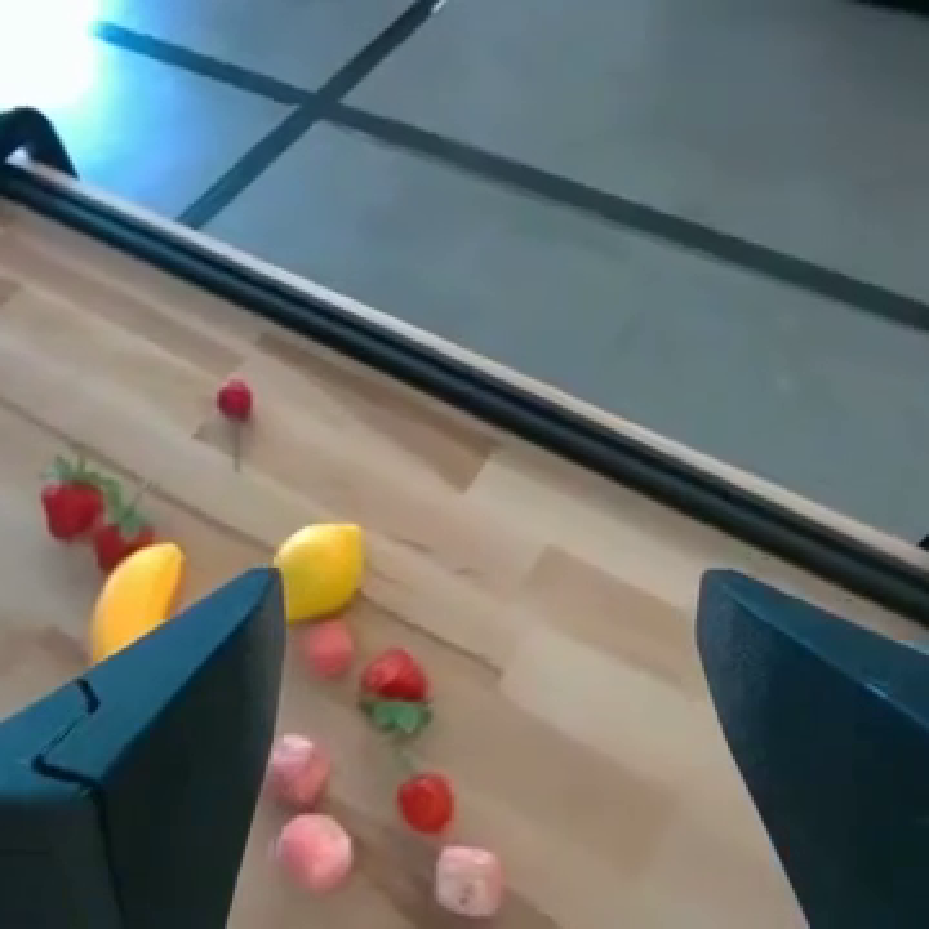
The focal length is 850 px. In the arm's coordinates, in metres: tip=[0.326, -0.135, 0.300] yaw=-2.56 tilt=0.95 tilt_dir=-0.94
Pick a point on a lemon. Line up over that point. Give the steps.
Lemon: at (321, 553)
Going straight down, the gripper lands at: (511, 892)
Gap right in the image ≈ -0.087 m
Gap up in the image ≈ 0.148 m
Image right, in the arm's axes = (cos(yaw), sin(yaw)) = (cos(-2.56), sin(-2.56)) = (-0.836, -0.549)
Image up, in the arm's axes = (-sin(yaw), cos(yaw)) = (0.549, -0.836)
Move = gap right × image right + gap up × image up = -0.087 × (-0.836, -0.549) + 0.148 × (0.549, -0.836) = (0.154, -0.076) m
Goal = tip + move = (0.326, -0.135) + (0.154, -0.076) = (0.480, -0.211) m
Distance to move = √(0.154² + (-0.076)²) = 0.172 m
Lined up already (within 0.02 m)? 0.172 ≥ 0.02, so no
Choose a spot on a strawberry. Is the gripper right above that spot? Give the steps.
Strawberry: at (396, 679)
Going straight down, the gripper lands at: (511, 892)
Gap right in the image ≈ -0.050 m
Gap up in the image ≈ 0.086 m
Image right, in the arm's axes = (cos(yaw), sin(yaw)) = (cos(-2.56), sin(-2.56)) = (-0.836, -0.549)
Image up, in the arm's axes = (-sin(yaw), cos(yaw)) = (0.549, -0.836)
Move = gap right × image right + gap up × image up = -0.050 × (-0.836, -0.549) + 0.086 × (0.549, -0.836) = (0.089, -0.044) m
Goal = tip + move = (0.326, -0.135) + (0.089, -0.044) = (0.415, -0.179) m
Distance to move = √(0.089² + (-0.044)²) = 0.099 m
Lined up (within 0.02 m)? 0.099 ≥ 0.02, so no
